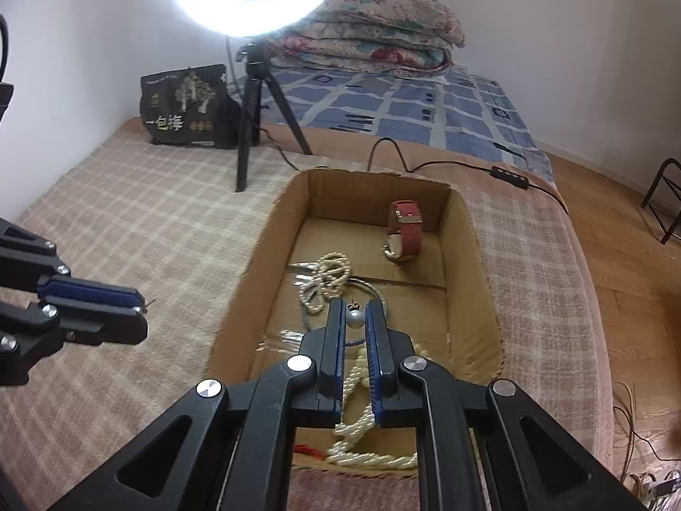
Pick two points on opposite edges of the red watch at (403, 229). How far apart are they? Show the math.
True size ≈ 5.4 cm
Edges: (401, 261), (405, 200)
Size in the image = √((405 - 401)² + (261 - 200)²) = 61 px
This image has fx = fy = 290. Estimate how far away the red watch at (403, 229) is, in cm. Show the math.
Distance = focal length × true size / size in the image = 290 × 5.4 / 61 = 25.7 cm
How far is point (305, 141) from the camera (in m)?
0.44
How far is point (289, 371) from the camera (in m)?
0.07
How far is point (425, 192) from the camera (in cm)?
29.7
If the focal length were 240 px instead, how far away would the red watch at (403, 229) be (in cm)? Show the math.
Distance = focal length × true size / size in the image = 240 × 5.4 / 61 = 21.2 cm
